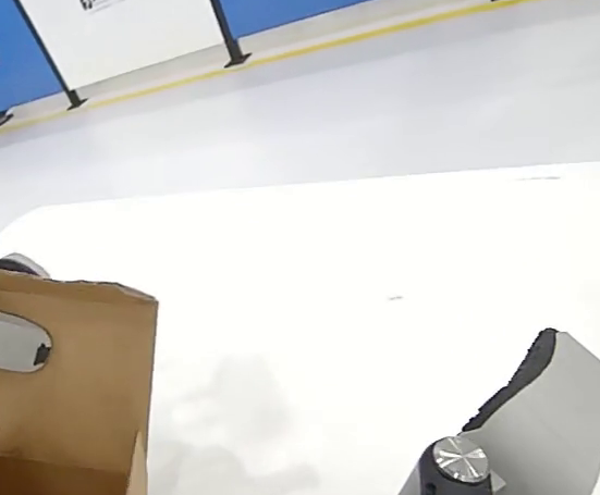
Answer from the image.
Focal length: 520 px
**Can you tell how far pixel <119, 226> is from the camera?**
0.571 meters.

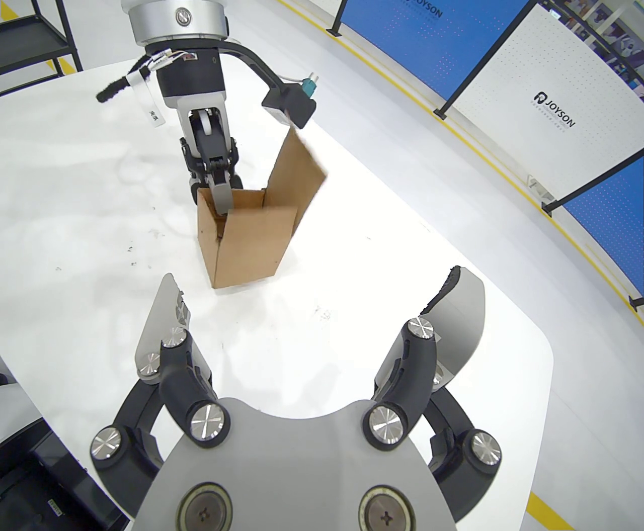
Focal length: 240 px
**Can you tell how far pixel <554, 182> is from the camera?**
2.126 meters.

